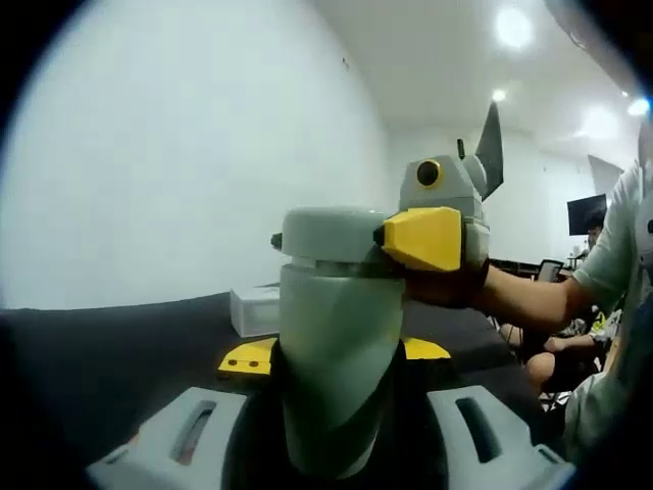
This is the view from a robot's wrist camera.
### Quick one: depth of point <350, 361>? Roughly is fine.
Somewhere near 79 millimeters.

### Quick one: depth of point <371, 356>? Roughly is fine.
Somewhere near 81 millimeters.

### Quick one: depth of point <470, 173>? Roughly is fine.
Somewhere near 157 millimeters.

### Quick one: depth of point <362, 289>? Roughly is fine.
Somewhere near 77 millimeters.

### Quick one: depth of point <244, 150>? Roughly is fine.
Somewhere near 592 millimeters.

